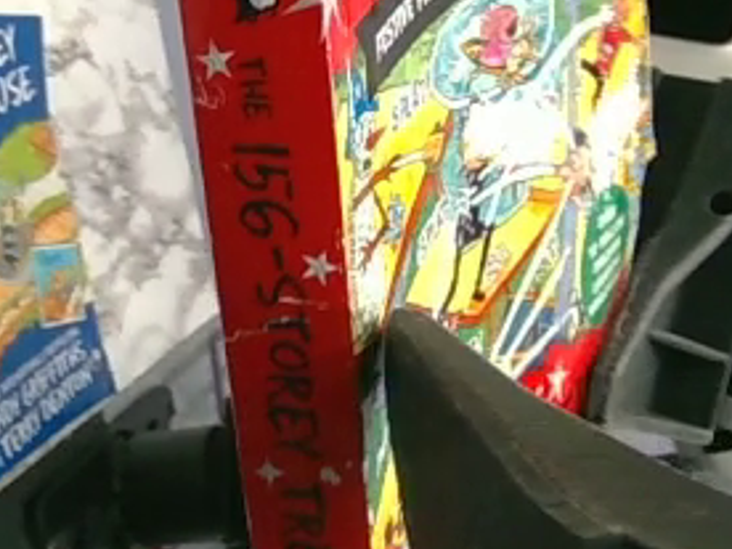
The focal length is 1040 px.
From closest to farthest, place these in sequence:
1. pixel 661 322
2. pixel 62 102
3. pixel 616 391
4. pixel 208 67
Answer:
pixel 208 67 → pixel 616 391 → pixel 661 322 → pixel 62 102

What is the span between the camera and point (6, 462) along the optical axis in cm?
42.9

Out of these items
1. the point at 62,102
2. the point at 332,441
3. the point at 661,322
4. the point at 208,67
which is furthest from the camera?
the point at 62,102

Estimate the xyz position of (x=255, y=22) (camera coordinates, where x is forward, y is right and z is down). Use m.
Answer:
(0.122, -0.013, -0.030)

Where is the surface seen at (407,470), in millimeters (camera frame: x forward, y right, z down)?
(133, 5, 24)

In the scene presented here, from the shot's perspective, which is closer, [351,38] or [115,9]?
[351,38]

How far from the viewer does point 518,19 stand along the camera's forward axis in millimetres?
187

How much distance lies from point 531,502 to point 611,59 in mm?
163

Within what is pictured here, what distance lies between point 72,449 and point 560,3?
0.41 metres

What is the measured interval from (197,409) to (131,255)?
0.13 metres

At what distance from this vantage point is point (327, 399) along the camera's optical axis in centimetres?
14.3

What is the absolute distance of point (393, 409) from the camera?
0.14 m

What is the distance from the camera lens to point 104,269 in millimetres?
622

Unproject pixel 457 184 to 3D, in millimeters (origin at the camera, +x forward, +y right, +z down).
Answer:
(174, 15, -15)

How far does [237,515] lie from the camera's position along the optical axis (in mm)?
547

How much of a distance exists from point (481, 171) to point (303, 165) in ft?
0.20

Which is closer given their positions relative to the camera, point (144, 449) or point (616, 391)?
point (616, 391)

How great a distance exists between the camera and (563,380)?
22.9cm

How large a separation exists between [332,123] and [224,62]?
1.5 cm

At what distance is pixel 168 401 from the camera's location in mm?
673

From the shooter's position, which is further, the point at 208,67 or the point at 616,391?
the point at 616,391

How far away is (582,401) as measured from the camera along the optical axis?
24.4cm

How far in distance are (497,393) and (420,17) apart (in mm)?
68
